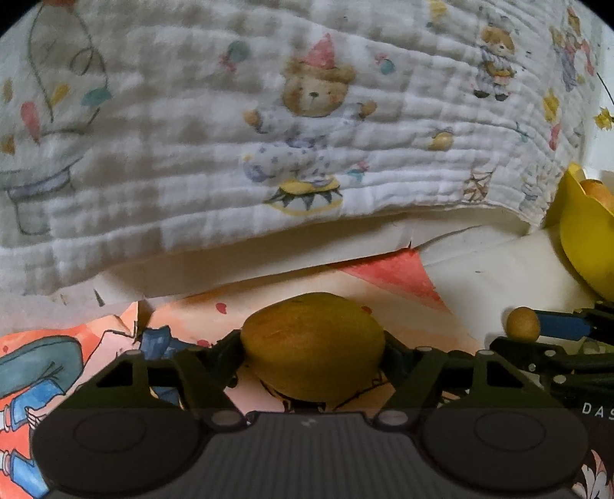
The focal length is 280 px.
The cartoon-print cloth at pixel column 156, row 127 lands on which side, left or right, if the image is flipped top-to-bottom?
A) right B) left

B

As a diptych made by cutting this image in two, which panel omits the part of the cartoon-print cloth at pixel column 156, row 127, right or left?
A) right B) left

A

